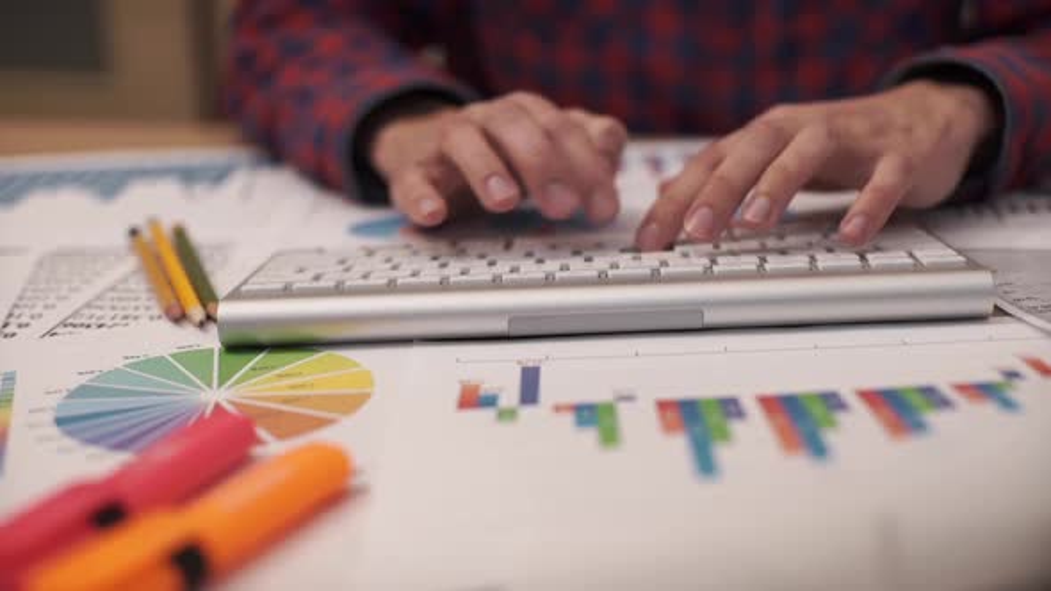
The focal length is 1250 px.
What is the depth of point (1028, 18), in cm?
67.4
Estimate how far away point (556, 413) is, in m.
0.388
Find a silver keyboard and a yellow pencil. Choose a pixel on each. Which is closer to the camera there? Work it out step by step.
Silver keyboard: at (599, 287), depth ≈ 44.1 cm
Yellow pencil: at (177, 275), depth ≈ 50.4 cm
Comparison: 44.1 < 50.4
Closer: silver keyboard
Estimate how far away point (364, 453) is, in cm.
37.4
